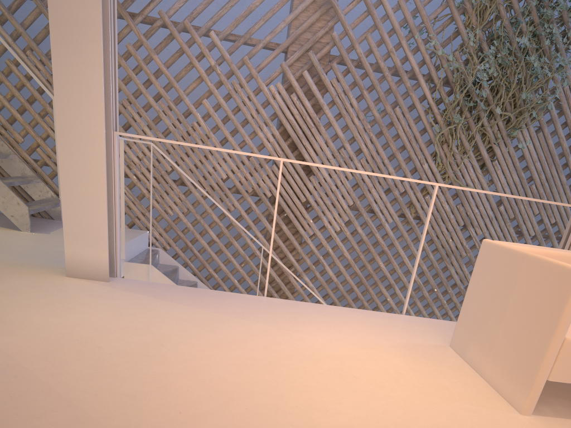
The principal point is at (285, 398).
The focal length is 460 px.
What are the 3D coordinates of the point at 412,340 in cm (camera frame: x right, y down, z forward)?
(43, -19, 154)

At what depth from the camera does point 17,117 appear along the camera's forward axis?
2516 mm

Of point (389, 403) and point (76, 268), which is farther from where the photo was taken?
point (76, 268)

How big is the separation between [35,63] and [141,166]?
0.68 metres

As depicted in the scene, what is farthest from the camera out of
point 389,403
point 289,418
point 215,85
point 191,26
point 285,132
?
point 285,132

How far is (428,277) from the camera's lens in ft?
10.8

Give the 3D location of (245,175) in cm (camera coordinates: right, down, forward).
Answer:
(-25, -137, 281)

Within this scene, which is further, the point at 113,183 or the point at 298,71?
the point at 298,71

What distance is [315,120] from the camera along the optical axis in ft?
8.96

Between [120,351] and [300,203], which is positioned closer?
[120,351]

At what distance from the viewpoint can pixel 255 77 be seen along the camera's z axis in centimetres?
259

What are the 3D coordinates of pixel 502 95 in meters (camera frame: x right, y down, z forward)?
(1.30, -1.81, 2.75)

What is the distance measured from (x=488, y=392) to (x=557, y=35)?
2.76m

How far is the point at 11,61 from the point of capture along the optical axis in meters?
2.42

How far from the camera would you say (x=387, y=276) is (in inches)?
127

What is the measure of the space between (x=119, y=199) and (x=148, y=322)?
0.65 meters

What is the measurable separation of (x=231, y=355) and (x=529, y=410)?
2.45 ft

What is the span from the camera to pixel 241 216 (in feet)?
9.74

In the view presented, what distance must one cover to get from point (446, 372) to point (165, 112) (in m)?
2.32

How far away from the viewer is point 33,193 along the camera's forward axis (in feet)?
8.72

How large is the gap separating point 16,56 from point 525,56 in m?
2.91

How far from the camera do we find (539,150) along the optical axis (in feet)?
9.82

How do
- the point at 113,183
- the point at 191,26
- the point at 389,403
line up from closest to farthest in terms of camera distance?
the point at 389,403
the point at 113,183
the point at 191,26
